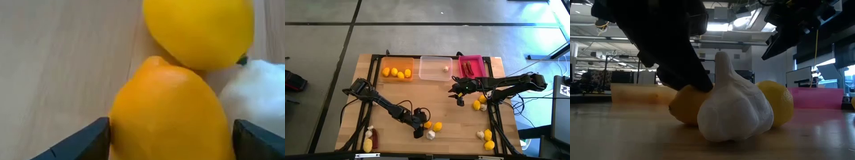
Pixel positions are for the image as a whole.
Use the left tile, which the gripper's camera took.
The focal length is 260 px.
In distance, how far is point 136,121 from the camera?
0.327 feet

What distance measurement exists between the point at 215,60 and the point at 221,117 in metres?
0.039

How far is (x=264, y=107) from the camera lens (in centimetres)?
12.0

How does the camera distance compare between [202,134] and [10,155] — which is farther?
[10,155]

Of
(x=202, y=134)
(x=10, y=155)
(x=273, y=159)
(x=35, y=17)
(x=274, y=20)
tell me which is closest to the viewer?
(x=273, y=159)

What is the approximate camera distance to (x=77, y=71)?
0.141 metres

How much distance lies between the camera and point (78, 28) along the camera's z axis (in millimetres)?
151

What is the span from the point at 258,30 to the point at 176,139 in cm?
13.0

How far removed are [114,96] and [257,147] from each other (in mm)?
79

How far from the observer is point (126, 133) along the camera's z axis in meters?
0.102

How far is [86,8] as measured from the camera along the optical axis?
0.157 m

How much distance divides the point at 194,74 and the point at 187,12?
0.036 metres

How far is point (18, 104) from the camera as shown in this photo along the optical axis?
12.6 centimetres

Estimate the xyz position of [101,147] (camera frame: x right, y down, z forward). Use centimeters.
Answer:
(-1.5, 2.5, 9.3)

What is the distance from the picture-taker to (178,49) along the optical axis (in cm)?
13.8

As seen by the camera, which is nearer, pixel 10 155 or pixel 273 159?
pixel 273 159

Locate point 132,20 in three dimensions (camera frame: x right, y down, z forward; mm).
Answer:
(-6, -37, 162)
